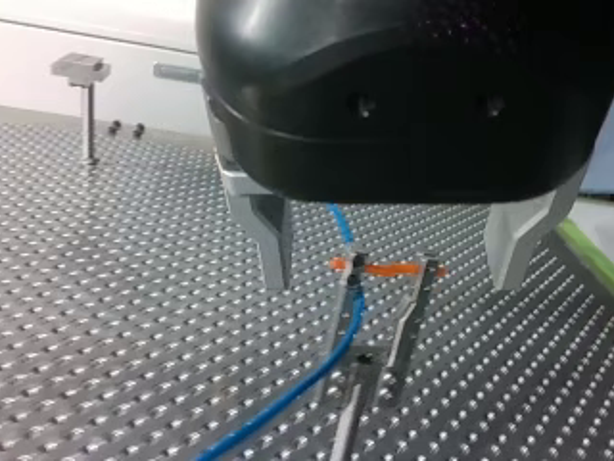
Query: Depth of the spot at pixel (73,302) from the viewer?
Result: 419 millimeters.
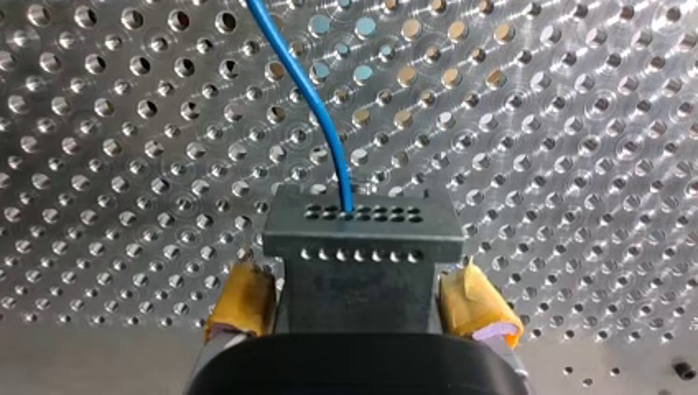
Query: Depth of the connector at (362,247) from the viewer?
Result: 110 millimeters.
